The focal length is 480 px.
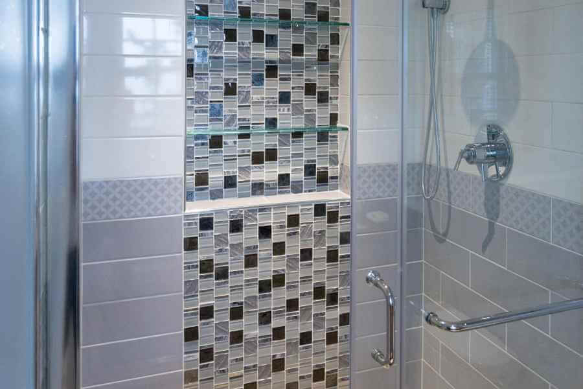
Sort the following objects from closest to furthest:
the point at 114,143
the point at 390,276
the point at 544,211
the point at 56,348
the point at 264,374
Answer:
the point at 56,348 < the point at 544,211 < the point at 390,276 < the point at 114,143 < the point at 264,374

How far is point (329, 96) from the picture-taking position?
1876 millimetres

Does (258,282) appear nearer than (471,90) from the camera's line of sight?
No

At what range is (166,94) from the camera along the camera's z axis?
1500 mm

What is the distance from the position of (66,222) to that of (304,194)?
1601 mm

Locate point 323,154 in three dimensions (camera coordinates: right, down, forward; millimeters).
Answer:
(126, -157, 1890)

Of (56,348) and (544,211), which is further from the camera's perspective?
(544,211)

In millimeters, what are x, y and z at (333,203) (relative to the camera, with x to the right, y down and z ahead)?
(154, 32, 1768)

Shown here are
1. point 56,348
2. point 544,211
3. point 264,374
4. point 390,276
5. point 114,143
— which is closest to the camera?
point 56,348

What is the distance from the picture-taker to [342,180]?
6.20 feet

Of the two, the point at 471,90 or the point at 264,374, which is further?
the point at 264,374

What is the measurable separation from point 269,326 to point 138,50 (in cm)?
103

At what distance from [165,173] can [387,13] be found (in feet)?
2.67

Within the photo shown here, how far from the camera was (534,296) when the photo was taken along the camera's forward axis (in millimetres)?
882

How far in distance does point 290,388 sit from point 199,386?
35 cm

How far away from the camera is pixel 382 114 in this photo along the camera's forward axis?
1259 mm

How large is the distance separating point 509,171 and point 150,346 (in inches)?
47.9

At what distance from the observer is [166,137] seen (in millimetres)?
1515

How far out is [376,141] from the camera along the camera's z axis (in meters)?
1.33

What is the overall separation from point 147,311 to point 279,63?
3.26ft

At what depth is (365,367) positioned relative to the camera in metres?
1.34

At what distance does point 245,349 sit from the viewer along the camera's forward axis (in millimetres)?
1709

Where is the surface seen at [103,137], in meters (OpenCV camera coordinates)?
(-0.56, -0.17, 1.45)
